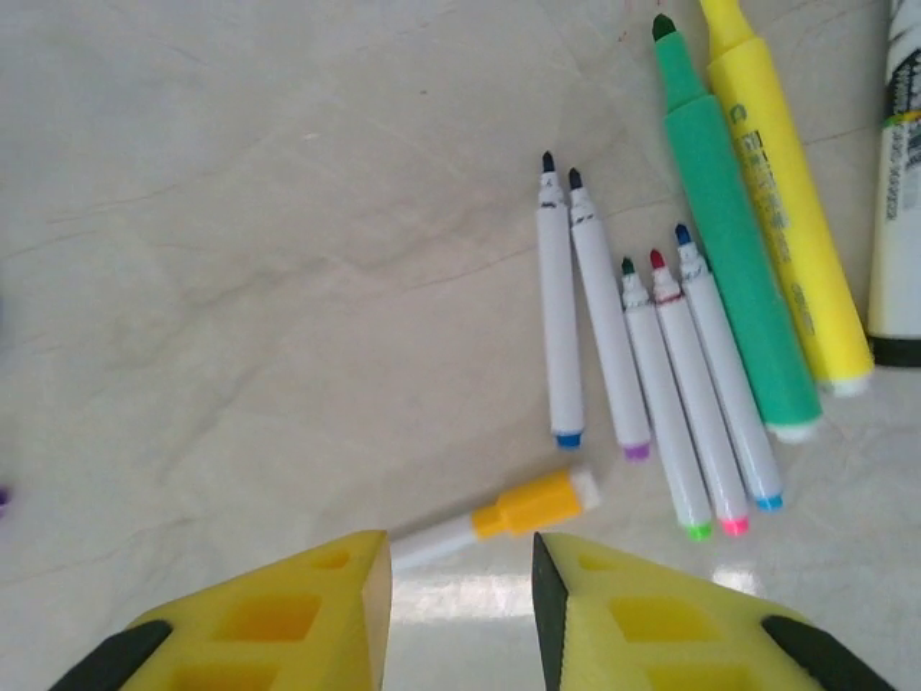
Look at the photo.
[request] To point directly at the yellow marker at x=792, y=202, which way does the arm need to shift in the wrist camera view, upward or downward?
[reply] up
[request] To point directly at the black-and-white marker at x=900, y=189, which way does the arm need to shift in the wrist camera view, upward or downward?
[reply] up
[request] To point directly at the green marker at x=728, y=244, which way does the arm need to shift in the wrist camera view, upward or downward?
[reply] up
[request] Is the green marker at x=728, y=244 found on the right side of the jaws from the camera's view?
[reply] Yep
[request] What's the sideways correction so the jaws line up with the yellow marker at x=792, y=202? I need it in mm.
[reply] 87 right
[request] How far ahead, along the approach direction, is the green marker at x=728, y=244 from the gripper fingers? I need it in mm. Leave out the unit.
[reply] 82
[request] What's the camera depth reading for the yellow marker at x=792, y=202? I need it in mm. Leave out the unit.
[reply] 148
